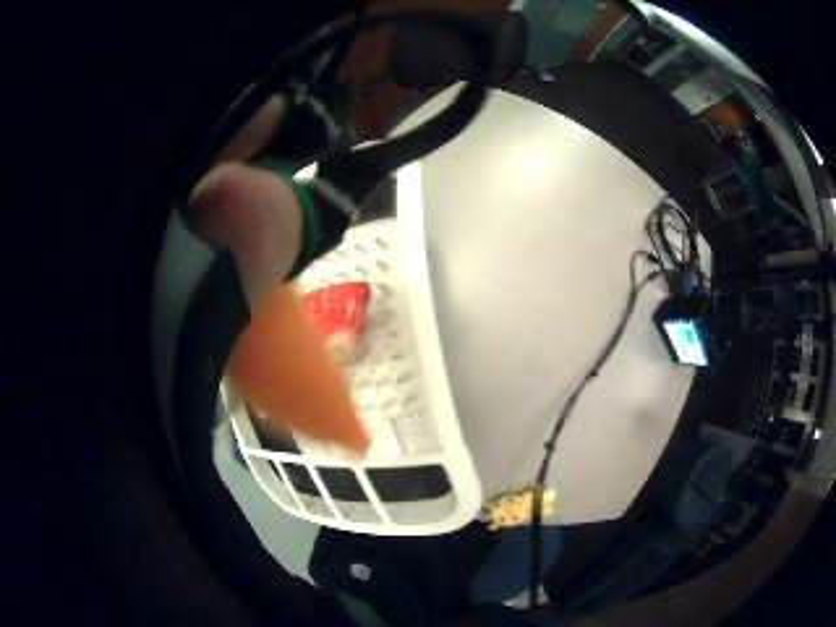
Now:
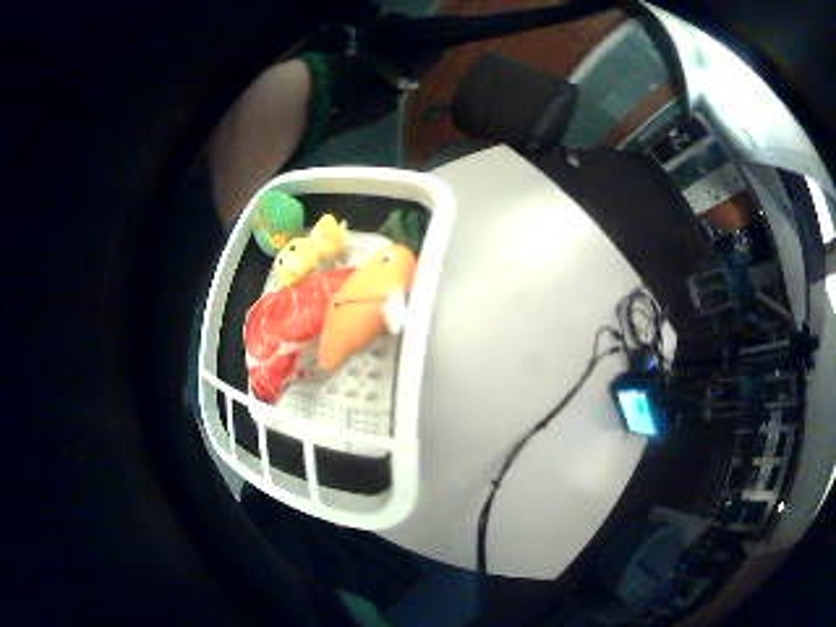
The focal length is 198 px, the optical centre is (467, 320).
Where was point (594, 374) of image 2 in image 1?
[637, 307]
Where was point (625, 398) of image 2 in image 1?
[672, 329]
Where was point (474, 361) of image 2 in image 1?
[505, 324]
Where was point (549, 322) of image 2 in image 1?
[578, 259]
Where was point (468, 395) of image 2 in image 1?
[508, 361]
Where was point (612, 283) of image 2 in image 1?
[635, 199]
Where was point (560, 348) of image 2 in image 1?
[595, 286]
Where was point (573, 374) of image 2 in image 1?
[615, 311]
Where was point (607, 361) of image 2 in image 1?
[647, 290]
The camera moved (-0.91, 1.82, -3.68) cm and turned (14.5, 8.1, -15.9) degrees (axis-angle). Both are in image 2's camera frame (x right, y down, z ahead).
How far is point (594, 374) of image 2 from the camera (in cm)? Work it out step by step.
Match in image 1: (637, 307)
Lens distortion: too large to triangulate
Depth: about 32.5 cm
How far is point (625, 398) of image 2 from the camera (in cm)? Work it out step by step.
Match in image 1: (672, 329)
Lens distortion: too large to triangulate
Depth: about 28.8 cm
